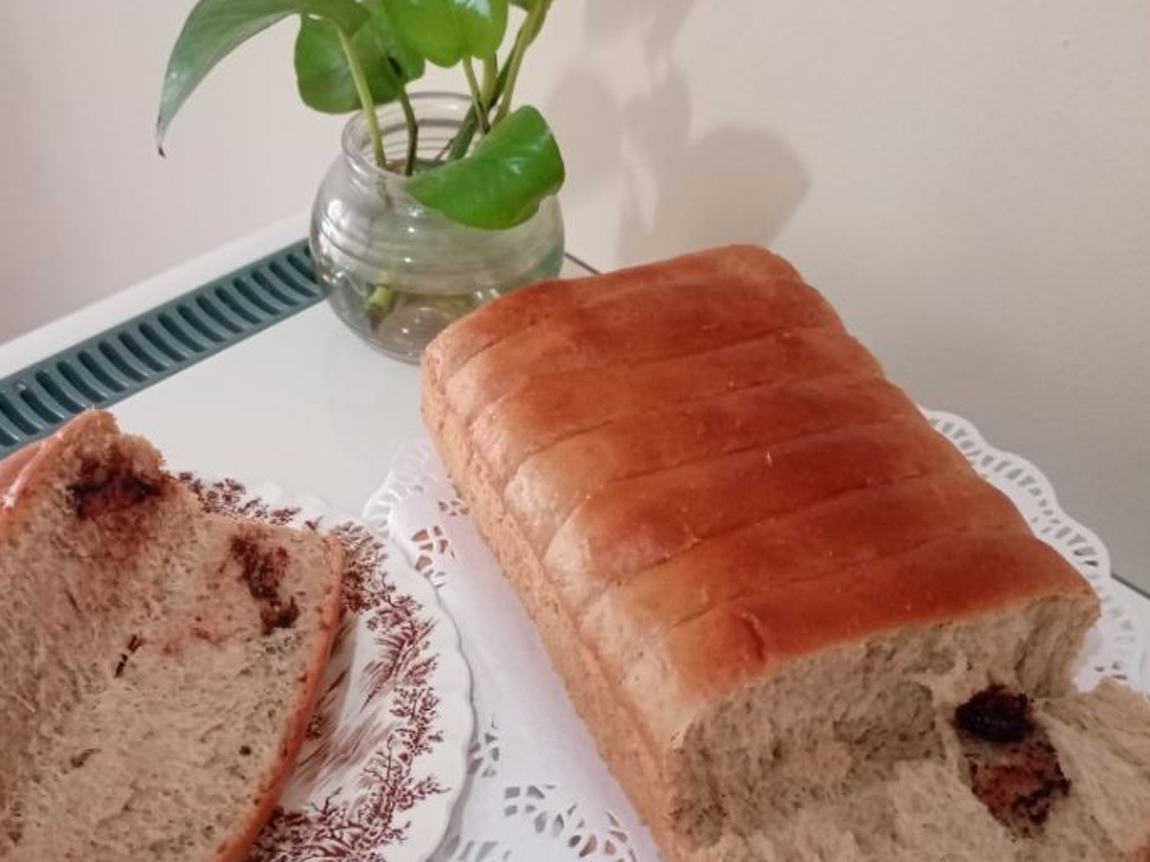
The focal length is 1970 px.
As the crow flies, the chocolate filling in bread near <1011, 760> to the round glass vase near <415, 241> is 28.2 centimetres.
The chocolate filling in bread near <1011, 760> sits 55.7 centimetres from the camera.
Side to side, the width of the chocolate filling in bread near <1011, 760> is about 2.5 centimetres.
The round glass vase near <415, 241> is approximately 9.1 centimetres in width.
